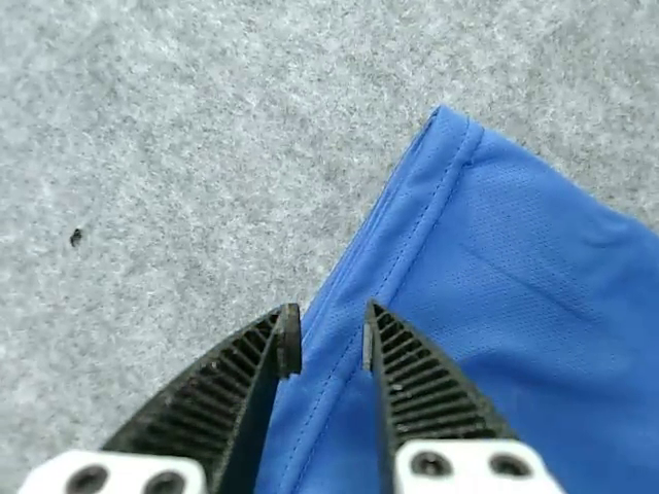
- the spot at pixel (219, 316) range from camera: 16.6 centimetres
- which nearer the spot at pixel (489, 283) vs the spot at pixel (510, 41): The spot at pixel (489, 283)
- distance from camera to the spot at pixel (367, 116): 17.6 centimetres
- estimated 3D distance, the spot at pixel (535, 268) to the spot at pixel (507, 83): 7.2 centimetres
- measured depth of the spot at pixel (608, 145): 17.9 centimetres
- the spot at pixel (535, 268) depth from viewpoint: 15.8 centimetres
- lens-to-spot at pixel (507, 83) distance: 17.9 centimetres
